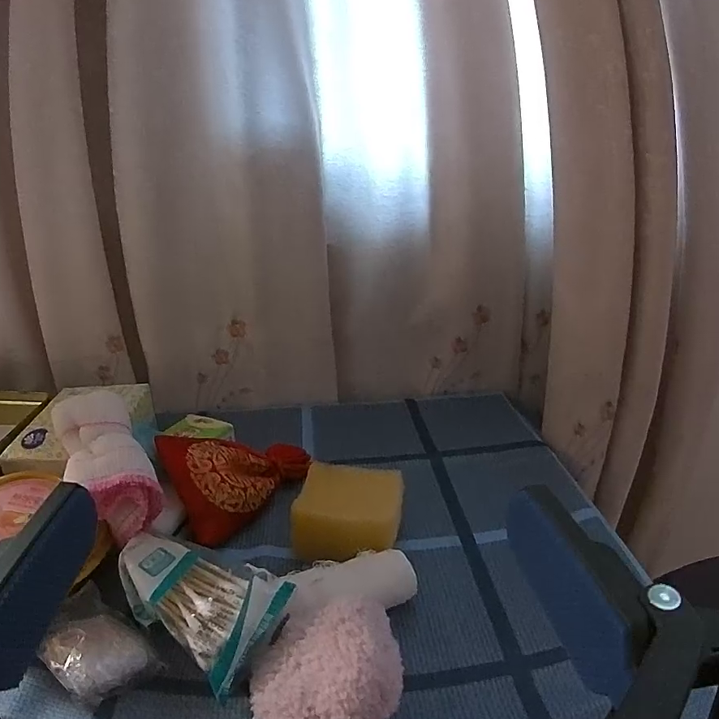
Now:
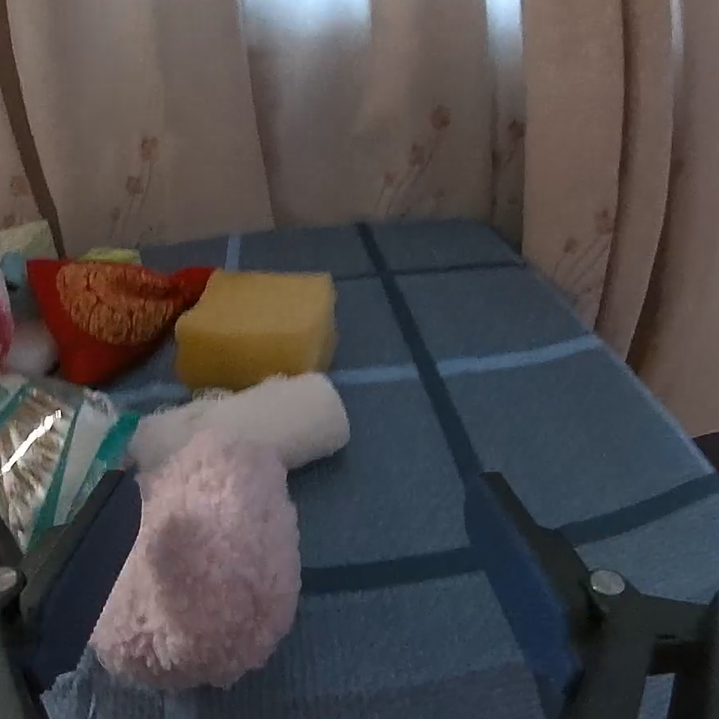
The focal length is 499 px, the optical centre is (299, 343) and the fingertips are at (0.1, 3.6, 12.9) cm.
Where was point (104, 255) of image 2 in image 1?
[204, 425]
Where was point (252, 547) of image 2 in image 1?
[381, 665]
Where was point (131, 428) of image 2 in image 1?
[288, 594]
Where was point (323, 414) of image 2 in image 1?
[401, 577]
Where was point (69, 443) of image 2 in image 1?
[247, 603]
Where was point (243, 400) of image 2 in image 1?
[347, 568]
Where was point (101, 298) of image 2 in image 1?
[224, 477]
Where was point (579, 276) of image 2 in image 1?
[586, 453]
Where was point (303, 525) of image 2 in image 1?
[402, 652]
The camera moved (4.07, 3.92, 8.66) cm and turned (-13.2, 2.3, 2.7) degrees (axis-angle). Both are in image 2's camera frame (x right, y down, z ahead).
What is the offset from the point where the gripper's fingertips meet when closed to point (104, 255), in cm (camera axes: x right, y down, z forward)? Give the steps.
Match in image 1: (204, 425)
Lens distortion: too large to triangulate
Depth ≈ 33.2 cm
Right of the camera ≈ -13.9 cm
Down from the camera ≈ -6.3 cm
From the fingertips = (right, down, depth) - fingertips = (-13.9, -6.3, 33.2) - (0.1, 3.6, 12.9) = (-14.0, -9.9, 20.3) cm
Between the fingers? no
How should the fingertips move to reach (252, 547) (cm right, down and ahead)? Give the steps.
Match in image 1: (381, 665)
Lens distortion: too large to triangulate
Depth ≈ 10.6 cm
Right of the camera ≈ -1.1 cm
Down from the camera ≈ 4.6 cm
From the fingertips = (right, down, depth) - fingertips = (-1.1, 4.6, 10.6) - (0.1, 3.6, 12.9) = (-1.2, 1.0, -2.3) cm
Between the fingers? yes
